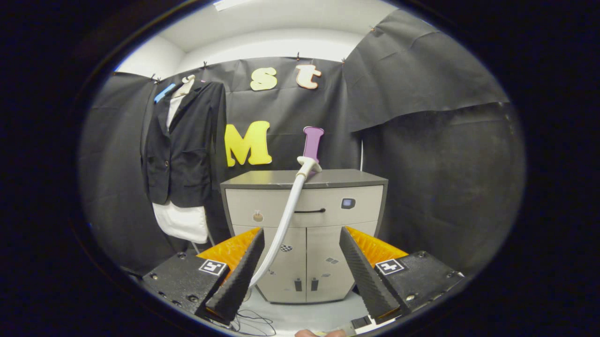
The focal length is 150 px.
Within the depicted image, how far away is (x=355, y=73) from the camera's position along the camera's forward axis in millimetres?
778

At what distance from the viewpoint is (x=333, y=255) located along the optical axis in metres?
0.476

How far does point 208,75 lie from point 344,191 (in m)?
1.380

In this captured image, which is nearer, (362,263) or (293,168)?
(362,263)

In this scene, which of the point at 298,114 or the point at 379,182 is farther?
the point at 298,114

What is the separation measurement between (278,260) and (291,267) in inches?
2.73

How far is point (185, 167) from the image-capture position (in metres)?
0.437

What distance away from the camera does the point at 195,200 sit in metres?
0.442

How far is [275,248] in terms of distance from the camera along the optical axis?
0.326 m

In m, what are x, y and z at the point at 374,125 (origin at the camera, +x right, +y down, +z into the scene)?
(0.375, -0.279, 0.710)

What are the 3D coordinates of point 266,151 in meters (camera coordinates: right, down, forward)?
(-0.236, -0.141, 0.931)

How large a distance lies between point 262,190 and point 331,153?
736mm

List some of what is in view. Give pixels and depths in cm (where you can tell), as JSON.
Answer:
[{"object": "pale floor", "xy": [300, 316]}, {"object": "hanging dark jacket", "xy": [180, 150], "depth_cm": 43.2}, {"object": "white curved-hose garment steamer", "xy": [306, 165], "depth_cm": 49.9}, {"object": "low grey cabinet", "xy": [304, 225], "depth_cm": 45.5}]

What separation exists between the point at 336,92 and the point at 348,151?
21.09 inches

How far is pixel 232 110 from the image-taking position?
0.835 metres

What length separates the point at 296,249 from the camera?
468mm

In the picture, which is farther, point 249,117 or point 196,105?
point 249,117

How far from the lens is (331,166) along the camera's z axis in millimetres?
1075
